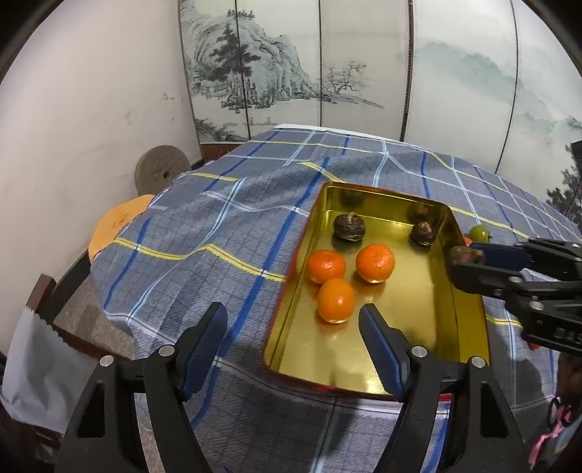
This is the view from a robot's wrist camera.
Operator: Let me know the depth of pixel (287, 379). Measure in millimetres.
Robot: approx. 121mm
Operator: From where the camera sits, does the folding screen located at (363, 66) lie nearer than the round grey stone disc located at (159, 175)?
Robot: yep
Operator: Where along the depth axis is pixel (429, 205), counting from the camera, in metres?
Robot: approx. 0.251m
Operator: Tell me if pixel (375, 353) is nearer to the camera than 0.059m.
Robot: nope
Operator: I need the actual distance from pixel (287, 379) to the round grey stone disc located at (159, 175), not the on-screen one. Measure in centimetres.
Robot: approx. 158.2cm
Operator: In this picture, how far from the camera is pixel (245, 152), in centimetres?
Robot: approx. 49.5cm
